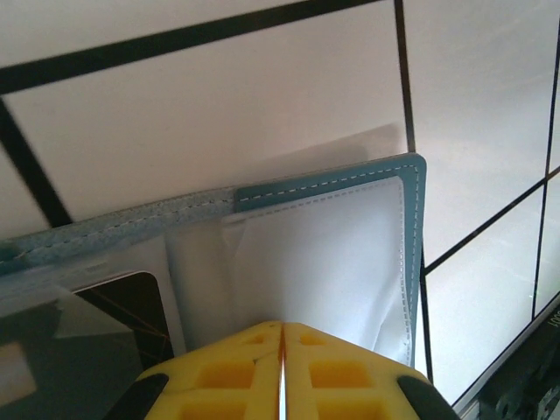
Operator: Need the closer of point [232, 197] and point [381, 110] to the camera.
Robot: point [232, 197]
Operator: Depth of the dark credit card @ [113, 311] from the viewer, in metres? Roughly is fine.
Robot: 0.07m
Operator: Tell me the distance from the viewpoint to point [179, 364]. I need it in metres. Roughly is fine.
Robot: 0.07m
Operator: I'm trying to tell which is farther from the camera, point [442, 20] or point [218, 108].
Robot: point [442, 20]
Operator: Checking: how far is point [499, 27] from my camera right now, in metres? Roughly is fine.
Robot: 0.12m
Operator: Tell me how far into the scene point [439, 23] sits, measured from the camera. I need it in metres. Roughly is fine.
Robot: 0.11m
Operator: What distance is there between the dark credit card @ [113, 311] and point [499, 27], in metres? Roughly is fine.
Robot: 0.15m
